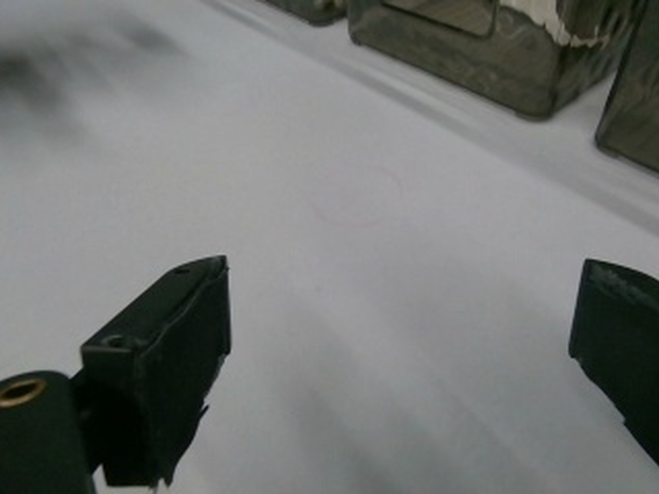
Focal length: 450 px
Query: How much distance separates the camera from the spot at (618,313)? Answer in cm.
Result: It's 7.7 cm away.
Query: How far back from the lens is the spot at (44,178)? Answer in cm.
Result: About 23.7 cm.
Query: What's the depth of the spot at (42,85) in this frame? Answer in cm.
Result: Around 31.2 cm.
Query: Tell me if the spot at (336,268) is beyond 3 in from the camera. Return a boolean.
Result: True
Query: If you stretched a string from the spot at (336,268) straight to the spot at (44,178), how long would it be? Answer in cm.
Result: Just about 17.0 cm.
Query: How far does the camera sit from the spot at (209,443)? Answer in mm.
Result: Its depth is about 132 mm.
